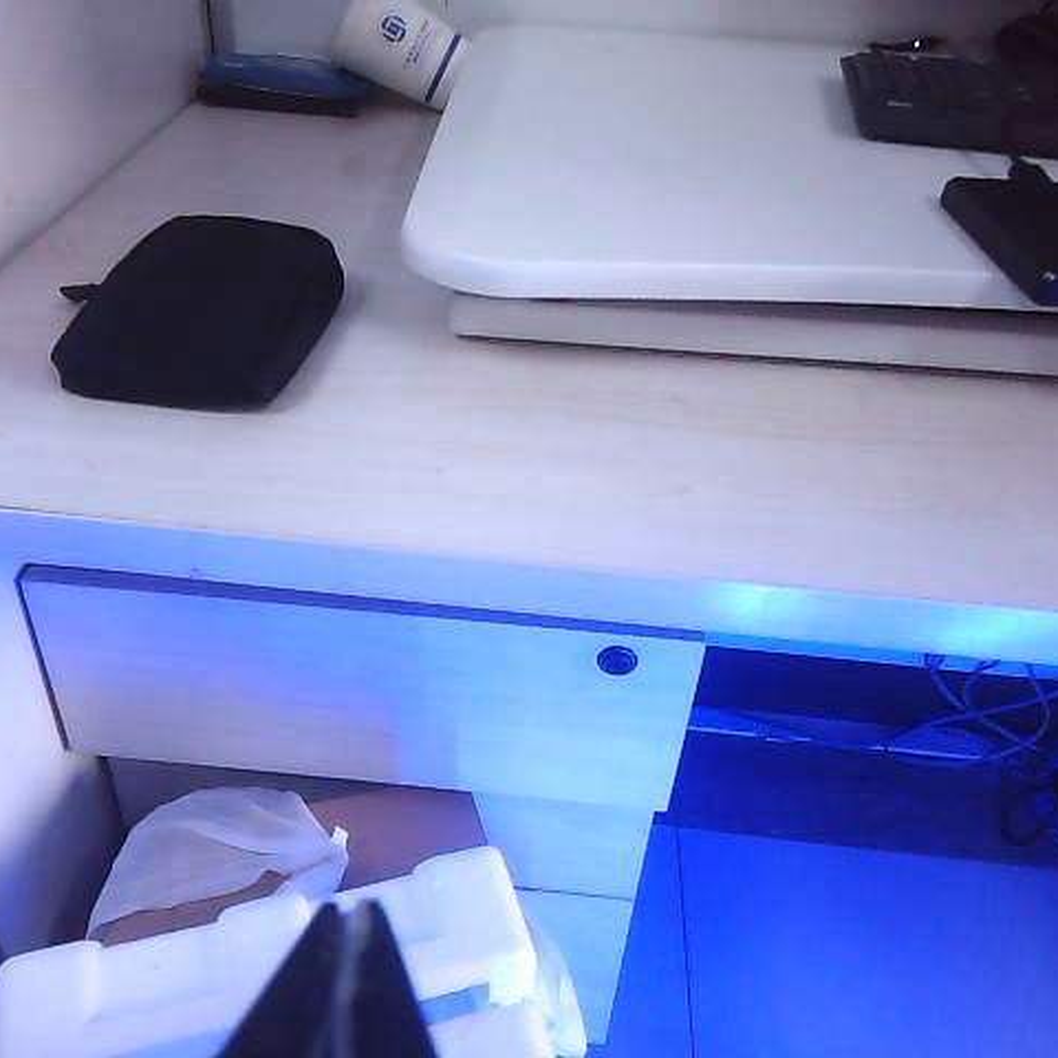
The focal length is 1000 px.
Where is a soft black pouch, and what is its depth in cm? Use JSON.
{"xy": [199, 309], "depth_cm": 45.2}
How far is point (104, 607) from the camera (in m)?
0.573
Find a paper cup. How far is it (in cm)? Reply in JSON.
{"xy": [397, 45], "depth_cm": 75.4}
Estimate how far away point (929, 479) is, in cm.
41.1
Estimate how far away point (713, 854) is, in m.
1.117
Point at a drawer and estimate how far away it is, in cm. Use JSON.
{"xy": [351, 702], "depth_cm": 60.4}
